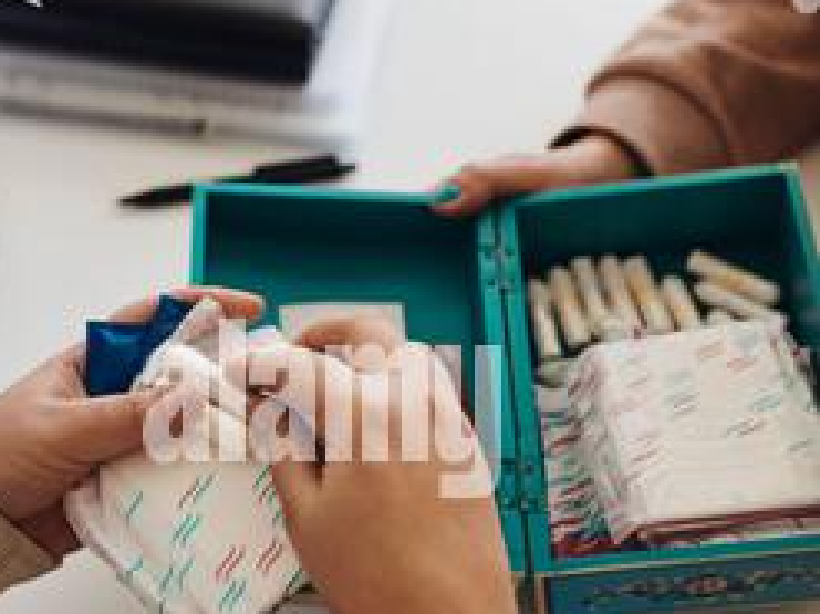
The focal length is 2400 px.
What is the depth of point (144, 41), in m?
1.258
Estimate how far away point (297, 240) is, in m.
1.193
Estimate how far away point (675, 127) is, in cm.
121.7
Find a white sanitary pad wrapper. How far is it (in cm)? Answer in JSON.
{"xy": [194, 516], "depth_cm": 100.1}
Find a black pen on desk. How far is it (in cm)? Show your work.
Location: (253, 174)
Edges: (121, 200), (353, 164)
Apparent size = sqrt((353 - 121)^2 + (200 - 164)^2) = 235 px
Actual size: about 12.2 cm
Distance = focal length * actual size / apparent size = 2400 * 12.2 / 235 = 124.6 cm
